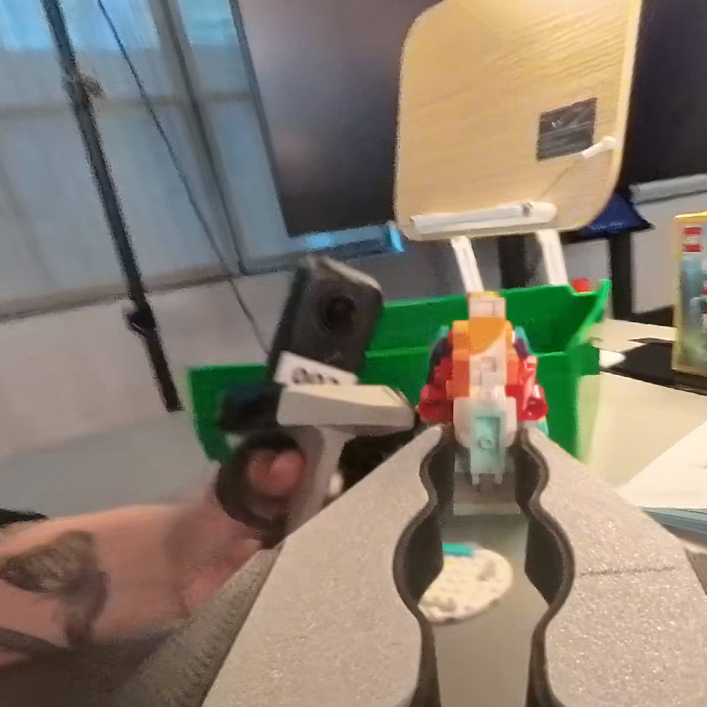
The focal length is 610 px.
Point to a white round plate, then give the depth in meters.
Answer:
(460, 587), 0.288 meters

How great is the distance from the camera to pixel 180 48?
2.947 meters

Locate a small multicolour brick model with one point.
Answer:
[480,389]

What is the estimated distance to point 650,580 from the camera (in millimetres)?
77

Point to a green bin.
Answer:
[555, 342]

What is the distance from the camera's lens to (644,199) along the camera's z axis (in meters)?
3.424

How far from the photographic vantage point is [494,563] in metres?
0.301

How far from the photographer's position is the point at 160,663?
0.077m

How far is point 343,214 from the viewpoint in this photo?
167.1 cm

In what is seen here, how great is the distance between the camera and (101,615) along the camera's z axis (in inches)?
12.40

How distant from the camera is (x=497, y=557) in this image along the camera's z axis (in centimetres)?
31.0
